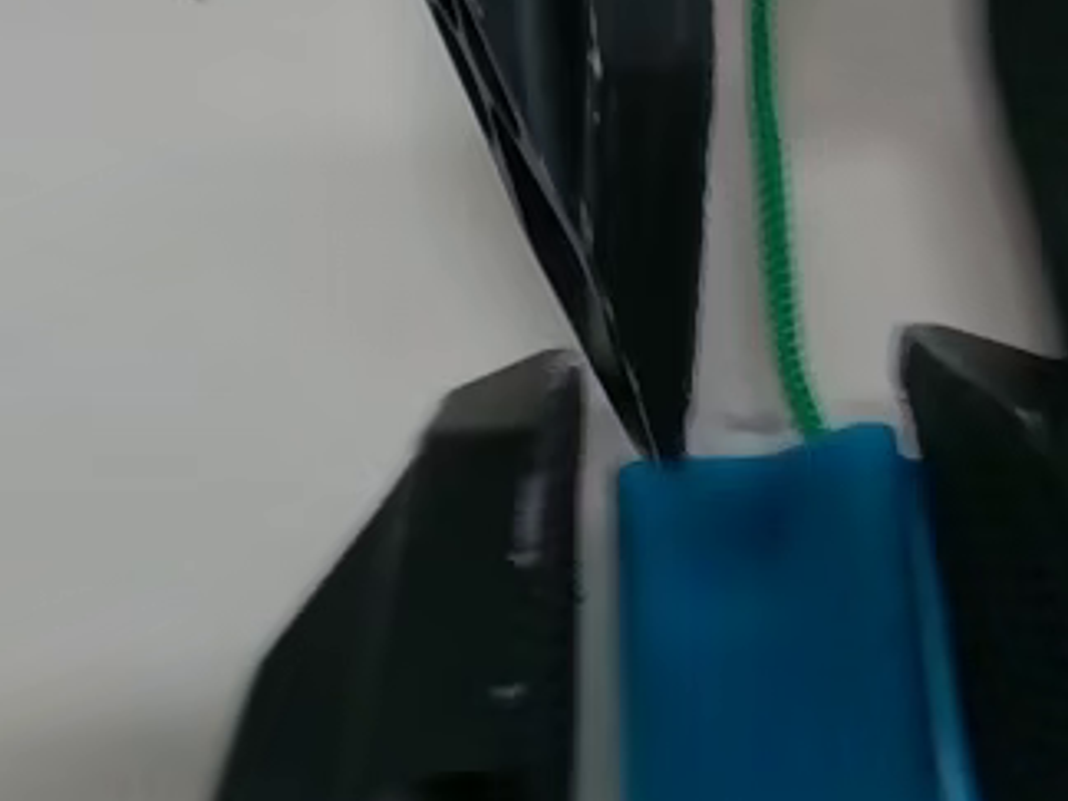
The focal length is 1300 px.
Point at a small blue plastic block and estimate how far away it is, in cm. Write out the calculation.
Position in the image: (786, 644)
Edges: (624, 687), (943, 633)
Size in the image = sqrt((943 - 624)**2 + (687 - 633)**2) = 324 px
Real size ~ 2.3 cm
Depth = focal length * real size / size in the image = 1300 * 2.3 / 324 = 9.2 cm
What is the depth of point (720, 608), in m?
0.091
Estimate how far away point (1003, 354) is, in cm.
9.3
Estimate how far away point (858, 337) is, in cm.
11.6
